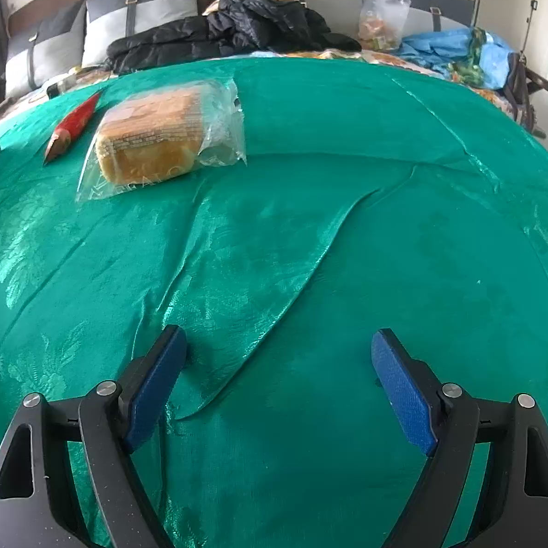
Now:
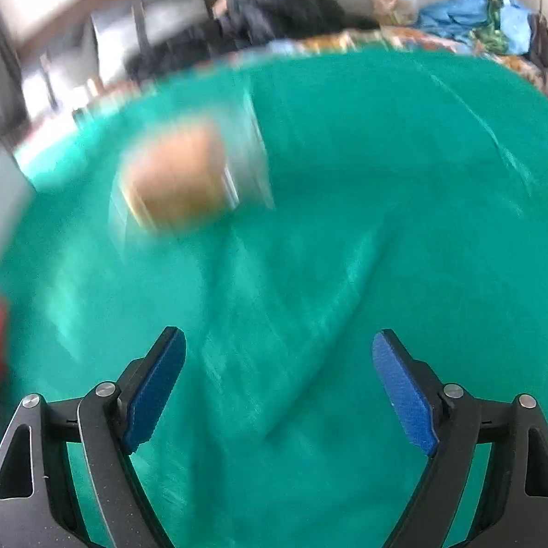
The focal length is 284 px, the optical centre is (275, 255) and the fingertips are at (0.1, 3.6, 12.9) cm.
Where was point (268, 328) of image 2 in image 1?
[234, 290]
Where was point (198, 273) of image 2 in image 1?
[163, 234]
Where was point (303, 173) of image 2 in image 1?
[278, 152]
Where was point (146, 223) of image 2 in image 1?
[114, 180]
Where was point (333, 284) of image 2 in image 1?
[305, 252]
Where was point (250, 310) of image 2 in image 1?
[216, 273]
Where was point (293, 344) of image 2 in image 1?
[260, 306]
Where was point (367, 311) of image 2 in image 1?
[337, 276]
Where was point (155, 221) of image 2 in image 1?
[124, 178]
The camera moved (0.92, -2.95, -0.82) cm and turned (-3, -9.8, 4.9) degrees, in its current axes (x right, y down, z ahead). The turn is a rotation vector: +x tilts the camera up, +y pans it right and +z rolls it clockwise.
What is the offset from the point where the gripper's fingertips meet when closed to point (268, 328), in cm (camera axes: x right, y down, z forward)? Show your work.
Match in image 1: (234, 290)
Lens distortion: small
With the camera's turn undone = (234, 290) rotated by (3, 9.8, -4.9) degrees = (285, 276)
Disparity in y = 276 - 328 = -52 px
Pixels from centre = 276 - 255 = 21 px
Depth = (focal length * move down - pixels from centre * move ahead) / disparity = (284 * (-2.95) - 21 * (-0.82)) / (-52) = (-837.8 - (-17.22)) / (-52) = -820.58 / (-52) = 15.8 cm
Right of the camera = (x - centre x) * depth / focal length = (268 - 275) * 15.8 / 284 = -0.4 cm
Down from the camera = (y - centre y) * depth / focal length = (328 - 255) * 15.8 / 284 = 4.1 cm
Offset = (right, down, depth) - fingertips = (-0.4, 4.1, 15.8) - (0.1, 3.6, 12.9) = (-0.5, 0.5, 2.9) cm
Between the fingers? no
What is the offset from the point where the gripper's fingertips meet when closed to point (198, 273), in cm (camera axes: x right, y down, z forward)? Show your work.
Match in image 1: (163, 234)
Lens distortion: small
With the camera's turn undone = (163, 234) rotated by (3, 9.8, -4.9) degrees = (214, 228)
Disparity in y = 228 - 273 = -45 px
Pixels from centre = 228 - 255 = -27 px
Depth = (focal length * move down - pixels from centre * move ahead) / disparity = (284 * (-2.95) - (-27) * (-0.82)) / (-45) = (-837.8 - 22.14) / (-45) = -859.94 / (-45) = 19.1 cm
Right of the camera ≈ -5.3 cm
Down from the camera ≈ 1.3 cm
Offset = (right, down, depth) - fingertips = (-5.3, 1.3, 19.1) - (0.1, 3.6, 12.9) = (-5.4, -2.3, 6.2) cm
Between the fingers? no
